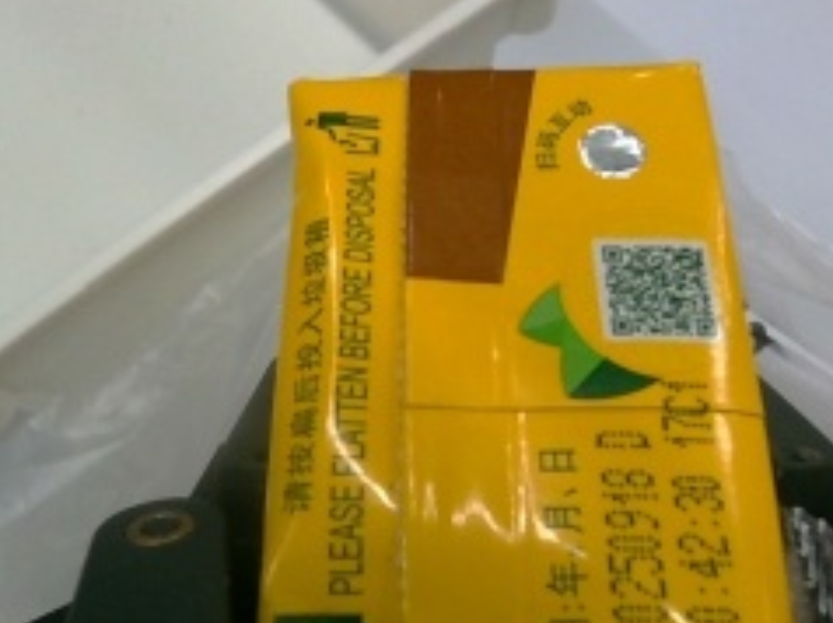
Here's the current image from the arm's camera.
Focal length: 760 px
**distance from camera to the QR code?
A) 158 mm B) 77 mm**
B

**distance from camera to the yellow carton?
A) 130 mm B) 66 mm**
B

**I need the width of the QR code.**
11 mm

